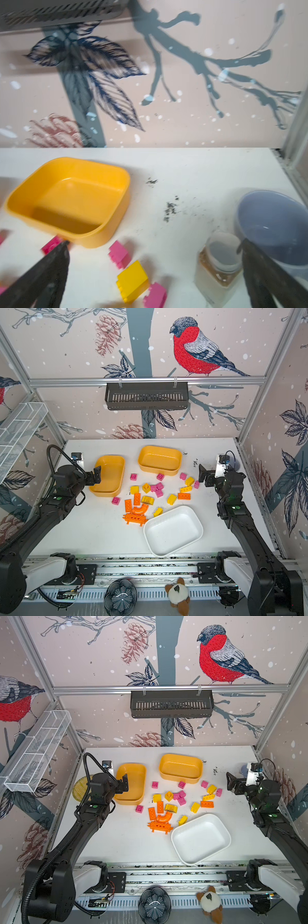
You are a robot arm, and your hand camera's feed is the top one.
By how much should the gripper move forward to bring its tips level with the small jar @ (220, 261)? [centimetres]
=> Roughly 6.0 cm.
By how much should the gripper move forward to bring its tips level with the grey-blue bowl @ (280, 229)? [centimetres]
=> Roughly 14.6 cm.
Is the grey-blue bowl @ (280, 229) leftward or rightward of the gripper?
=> I'd say right.
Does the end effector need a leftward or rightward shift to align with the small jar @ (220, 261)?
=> The answer is right.
